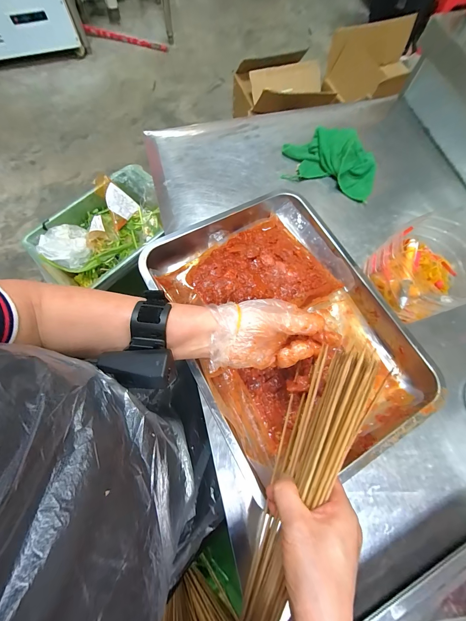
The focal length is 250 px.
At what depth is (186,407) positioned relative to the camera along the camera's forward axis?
1.186 feet

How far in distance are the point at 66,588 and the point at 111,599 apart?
0.113ft

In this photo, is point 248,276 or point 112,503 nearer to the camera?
point 112,503

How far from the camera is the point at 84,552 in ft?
0.479

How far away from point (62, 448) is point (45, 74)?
252.2cm

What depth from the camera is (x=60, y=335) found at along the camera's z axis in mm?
246

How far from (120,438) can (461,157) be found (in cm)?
77.1

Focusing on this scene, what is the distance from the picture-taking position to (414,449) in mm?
346

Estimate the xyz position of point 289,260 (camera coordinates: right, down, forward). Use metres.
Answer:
(0.089, -0.079, 0.393)

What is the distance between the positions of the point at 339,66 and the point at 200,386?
1.765 m

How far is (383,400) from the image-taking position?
14.17 inches

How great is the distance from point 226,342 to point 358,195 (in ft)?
1.411

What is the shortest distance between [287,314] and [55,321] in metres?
0.231

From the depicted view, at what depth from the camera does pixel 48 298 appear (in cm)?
24.2

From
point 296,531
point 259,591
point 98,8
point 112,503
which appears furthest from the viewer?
point 98,8

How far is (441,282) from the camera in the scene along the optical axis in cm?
38.7

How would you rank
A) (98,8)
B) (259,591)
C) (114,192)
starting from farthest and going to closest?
(98,8) > (114,192) > (259,591)

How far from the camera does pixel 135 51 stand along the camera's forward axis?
176.0cm

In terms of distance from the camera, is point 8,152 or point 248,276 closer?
point 248,276

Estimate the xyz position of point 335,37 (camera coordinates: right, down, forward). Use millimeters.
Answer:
(491, -1308, 1199)

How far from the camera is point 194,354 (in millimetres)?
268

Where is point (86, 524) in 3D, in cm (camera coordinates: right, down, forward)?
(-8.8, 12.9, 15.1)

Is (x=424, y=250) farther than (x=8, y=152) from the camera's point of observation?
No
